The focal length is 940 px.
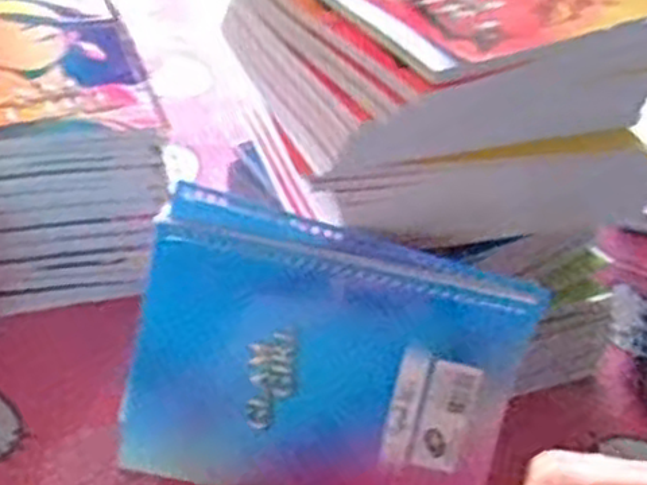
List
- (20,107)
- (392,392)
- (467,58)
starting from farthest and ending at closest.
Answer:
(20,107) > (392,392) > (467,58)

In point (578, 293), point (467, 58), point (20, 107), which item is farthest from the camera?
point (578, 293)

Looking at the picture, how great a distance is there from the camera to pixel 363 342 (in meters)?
0.494

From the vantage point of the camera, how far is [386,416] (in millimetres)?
504

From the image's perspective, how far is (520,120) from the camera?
21.25 inches

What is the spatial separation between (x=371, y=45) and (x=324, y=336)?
0.496ft

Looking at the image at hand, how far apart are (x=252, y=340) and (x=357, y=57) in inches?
6.21

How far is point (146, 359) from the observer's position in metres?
0.509

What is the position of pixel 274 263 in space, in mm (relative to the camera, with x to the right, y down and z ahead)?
(-26, 11, 488)

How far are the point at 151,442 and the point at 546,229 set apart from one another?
0.253m

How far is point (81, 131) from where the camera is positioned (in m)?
0.562

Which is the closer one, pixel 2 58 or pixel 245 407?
pixel 245 407

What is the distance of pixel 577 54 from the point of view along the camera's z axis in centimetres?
52.1

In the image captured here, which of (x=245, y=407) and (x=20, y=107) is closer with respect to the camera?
(x=245, y=407)

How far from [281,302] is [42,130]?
0.616 ft

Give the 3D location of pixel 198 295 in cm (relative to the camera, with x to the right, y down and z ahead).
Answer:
(-6.7, 2.9, 49.8)

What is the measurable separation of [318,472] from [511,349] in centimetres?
12.4

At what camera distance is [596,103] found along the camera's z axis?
535 millimetres

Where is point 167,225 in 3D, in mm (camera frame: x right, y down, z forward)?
(-83, -9, 490)

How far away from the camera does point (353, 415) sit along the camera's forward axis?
1.661 feet

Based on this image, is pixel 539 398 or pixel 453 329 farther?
pixel 539 398

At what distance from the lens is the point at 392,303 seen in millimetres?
486

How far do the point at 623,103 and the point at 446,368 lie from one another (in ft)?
0.588
